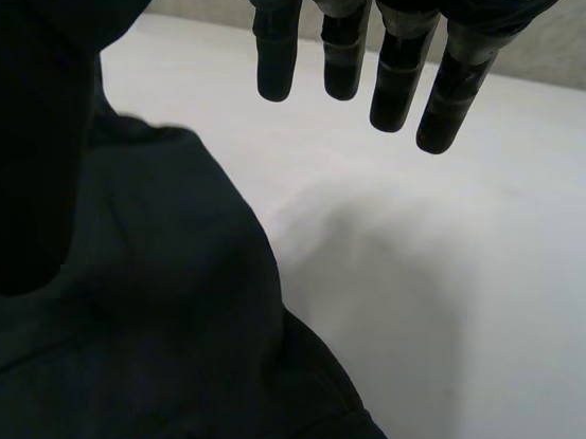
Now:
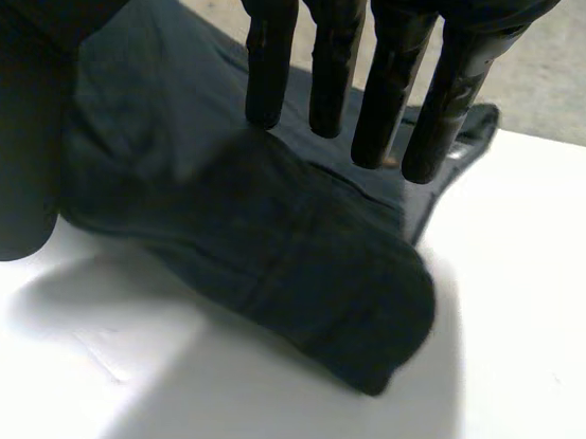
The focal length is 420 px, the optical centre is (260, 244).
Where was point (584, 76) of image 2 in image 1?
out of view
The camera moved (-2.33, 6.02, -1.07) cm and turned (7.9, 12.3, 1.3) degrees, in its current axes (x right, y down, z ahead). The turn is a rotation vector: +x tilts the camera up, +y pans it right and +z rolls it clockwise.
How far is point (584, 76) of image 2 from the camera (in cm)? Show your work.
Same point in image 1: out of view, so can't triangulate
Estimated depth: about 51.9 cm
